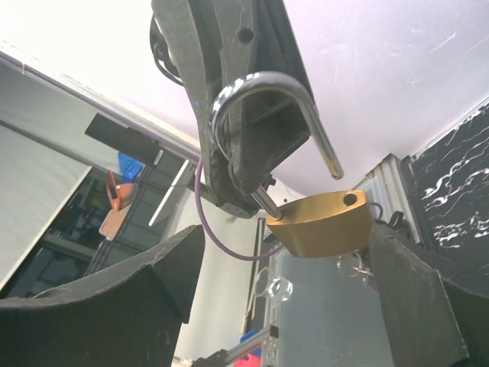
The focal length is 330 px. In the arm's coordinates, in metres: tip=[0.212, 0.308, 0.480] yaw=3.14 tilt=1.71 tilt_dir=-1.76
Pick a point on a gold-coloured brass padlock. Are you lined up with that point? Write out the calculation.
Gold-coloured brass padlock: pixel (323, 227)
Spot straight below the gripper: (274, 226)
Offset right in the image ≈ 0.003 m
Offset up in the image ≈ 0.015 m
Image right, in the arm's axes = (cos(yaw), sin(yaw)) = (cos(3.14), sin(3.14)) = (-1.000, 0.002)
Image up, in the arm's axes = (-sin(yaw), cos(yaw)) = (-0.002, -1.000)
Move = offset right × image right + offset up × image up = 0.003 × (-1.000, 0.002) + 0.015 × (-0.002, -1.000) = (-0.003, -0.015) m
New position = tip + move = (0.212, 0.308) + (-0.003, -0.015) = (0.209, 0.293) m
Length of the move = √((-0.003)² + (-0.015)²) = 0.015 m
Lined up (within 0.02 m)? 0.015 < 0.02, so yes
